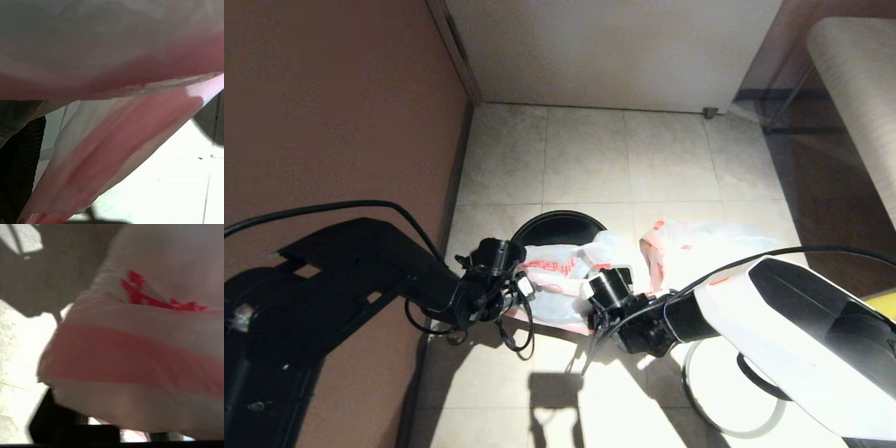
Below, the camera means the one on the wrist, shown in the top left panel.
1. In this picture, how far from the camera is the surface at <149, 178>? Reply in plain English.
Its depth is about 0.419 metres.
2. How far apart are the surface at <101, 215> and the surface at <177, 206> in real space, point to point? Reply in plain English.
Somewhere around 0.112 metres.
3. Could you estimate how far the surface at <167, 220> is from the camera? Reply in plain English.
The camera is 0.451 metres from the surface at <167, 220>.
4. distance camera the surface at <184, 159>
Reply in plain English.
0.400 metres or so.
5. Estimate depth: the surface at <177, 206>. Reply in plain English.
Close to 0.438 metres.
